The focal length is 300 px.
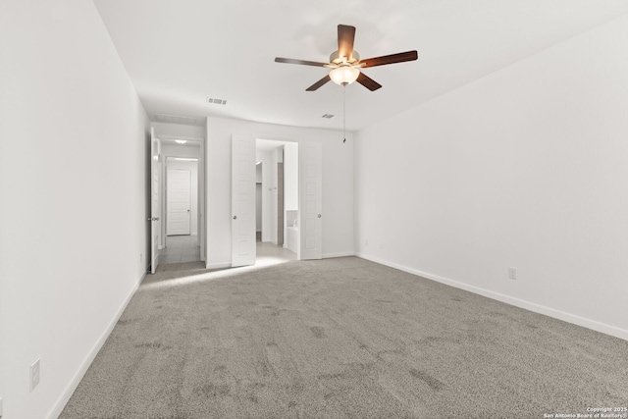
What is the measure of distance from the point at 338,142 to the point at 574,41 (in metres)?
4.15

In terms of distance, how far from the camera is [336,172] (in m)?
6.49

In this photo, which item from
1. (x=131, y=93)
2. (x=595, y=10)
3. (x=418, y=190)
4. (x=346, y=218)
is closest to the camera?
(x=595, y=10)

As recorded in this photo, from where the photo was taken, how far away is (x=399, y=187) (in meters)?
5.25

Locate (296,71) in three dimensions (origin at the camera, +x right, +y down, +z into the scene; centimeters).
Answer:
(-20, -162, 349)

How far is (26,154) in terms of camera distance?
4.47 ft

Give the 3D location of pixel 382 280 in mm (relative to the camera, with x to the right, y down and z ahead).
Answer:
(1033, 1070, 4512)

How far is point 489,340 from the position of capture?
2.53 metres

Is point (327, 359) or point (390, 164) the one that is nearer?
point (327, 359)

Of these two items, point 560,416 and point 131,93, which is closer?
point 560,416

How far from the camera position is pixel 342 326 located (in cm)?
281

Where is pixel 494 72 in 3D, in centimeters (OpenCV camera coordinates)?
(218, -166, 360)

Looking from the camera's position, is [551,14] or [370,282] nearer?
[551,14]

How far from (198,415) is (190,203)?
31.8 ft

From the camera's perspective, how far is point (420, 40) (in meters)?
2.88

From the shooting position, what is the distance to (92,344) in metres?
2.21

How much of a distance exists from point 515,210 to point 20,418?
4254mm

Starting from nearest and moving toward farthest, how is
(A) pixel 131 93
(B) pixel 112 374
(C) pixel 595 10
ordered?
(B) pixel 112 374, (C) pixel 595 10, (A) pixel 131 93

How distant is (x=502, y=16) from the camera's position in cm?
252

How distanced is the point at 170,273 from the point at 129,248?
1506 mm

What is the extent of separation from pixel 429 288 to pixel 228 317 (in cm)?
268

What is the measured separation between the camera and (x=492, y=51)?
3.11 m

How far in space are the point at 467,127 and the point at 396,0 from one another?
7.40 ft
